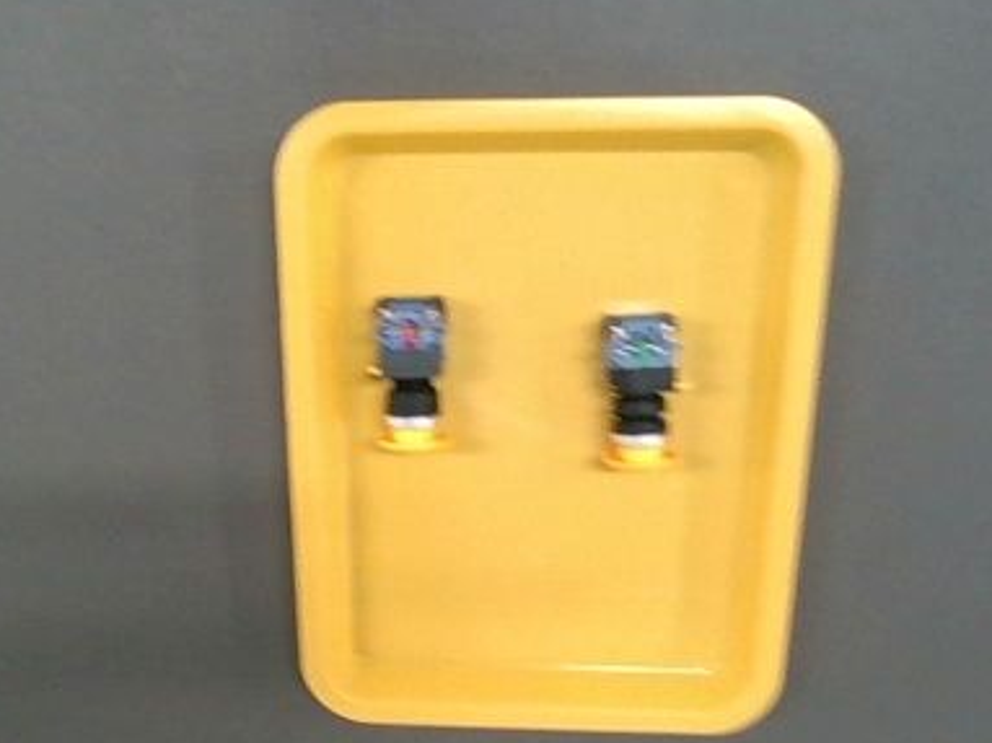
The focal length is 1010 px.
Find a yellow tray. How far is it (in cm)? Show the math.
Location: (493, 581)
Edges: (558, 102), (558, 728)
Size in the image = 728 − 102 = 626 px
Actual size ≈ 33.1 cm
Depth = focal length × actual size / size in the image = 1010 × 33.1 / 626 = 53.4 cm
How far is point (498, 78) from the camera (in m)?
0.49
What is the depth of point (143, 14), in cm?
49.5
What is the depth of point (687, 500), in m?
0.54
